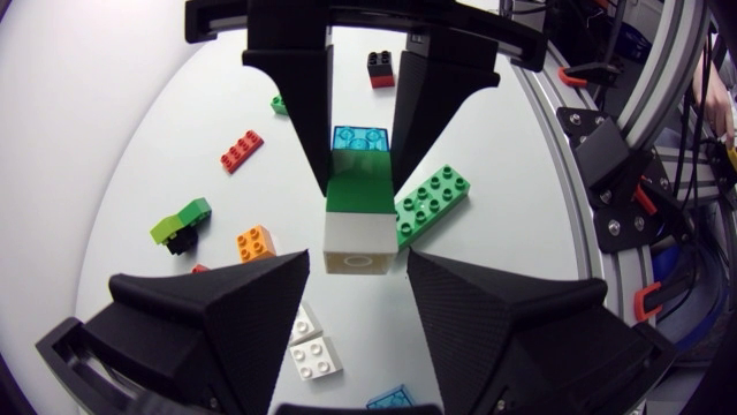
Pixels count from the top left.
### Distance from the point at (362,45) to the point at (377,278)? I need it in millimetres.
378 mm

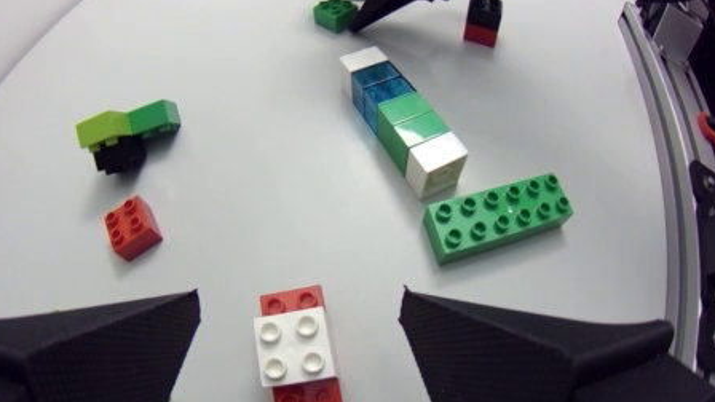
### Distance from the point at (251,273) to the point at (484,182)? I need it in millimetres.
162 mm

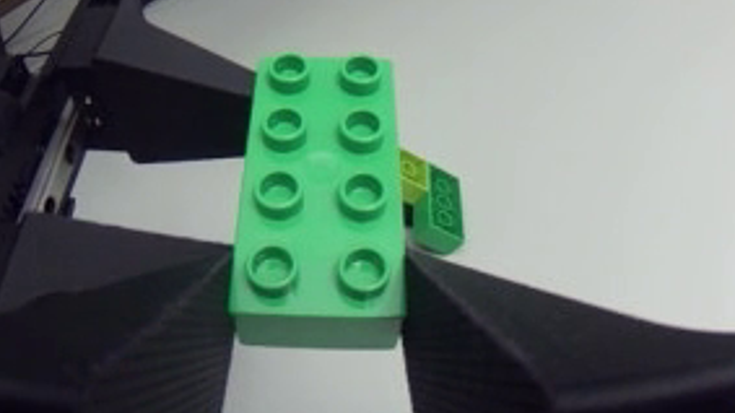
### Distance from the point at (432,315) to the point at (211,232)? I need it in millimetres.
447 mm

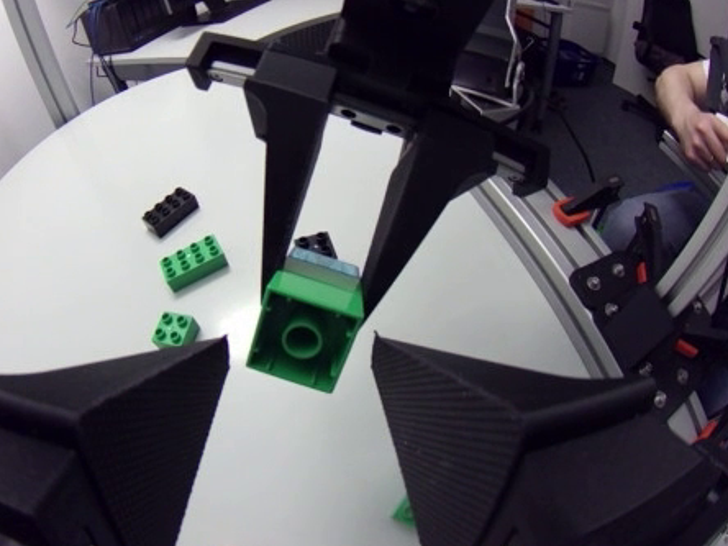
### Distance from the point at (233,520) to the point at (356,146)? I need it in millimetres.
438 mm

